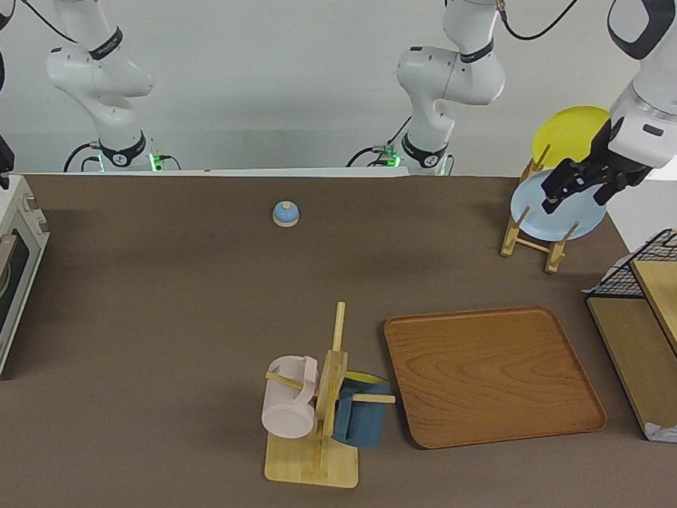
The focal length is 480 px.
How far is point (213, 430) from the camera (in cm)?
86.3
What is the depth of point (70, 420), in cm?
86.7
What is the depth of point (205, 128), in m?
1.87
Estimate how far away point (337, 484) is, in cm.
80.6
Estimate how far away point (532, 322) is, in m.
1.00
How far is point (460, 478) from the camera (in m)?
0.82
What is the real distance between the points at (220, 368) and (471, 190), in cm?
78.3
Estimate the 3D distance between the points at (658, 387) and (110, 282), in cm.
112.2
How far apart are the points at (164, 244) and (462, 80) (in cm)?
79.0
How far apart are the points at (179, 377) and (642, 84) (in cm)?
83.3
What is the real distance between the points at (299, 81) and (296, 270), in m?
0.94
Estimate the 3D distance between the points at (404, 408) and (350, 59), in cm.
125.4
